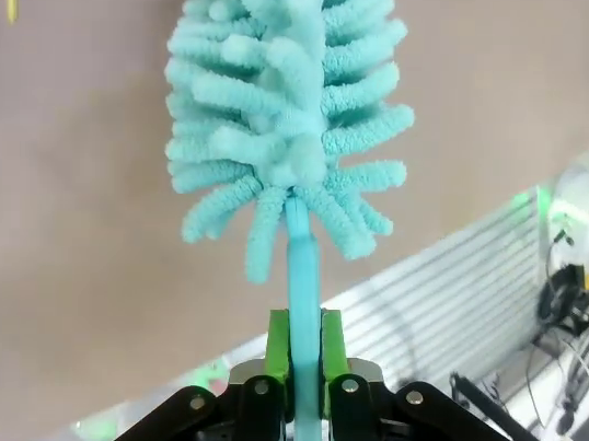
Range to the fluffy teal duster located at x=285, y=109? I'd estimate 10.5 cm.
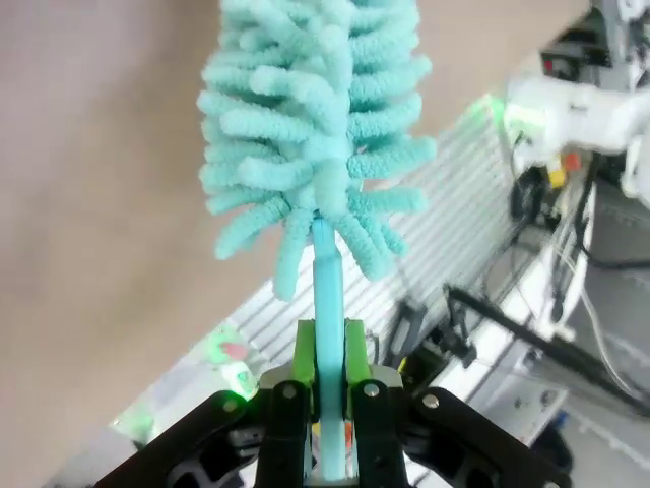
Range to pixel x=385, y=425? I'd estimate 8.9 cm.
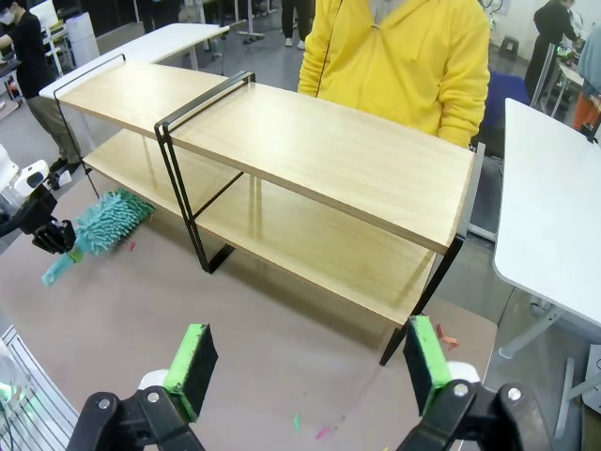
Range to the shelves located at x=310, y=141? I'd estimate 43.5 cm.
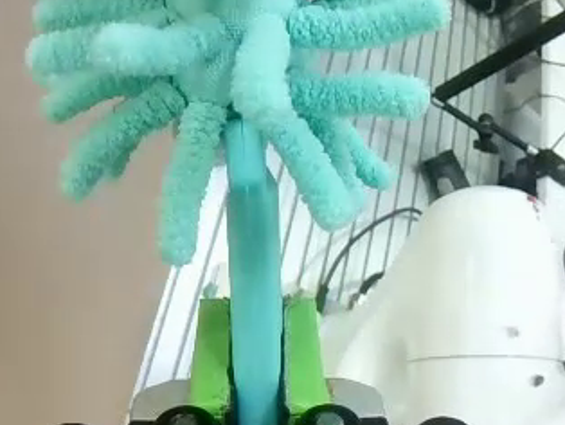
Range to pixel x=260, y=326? I'd estimate 12.6 cm.
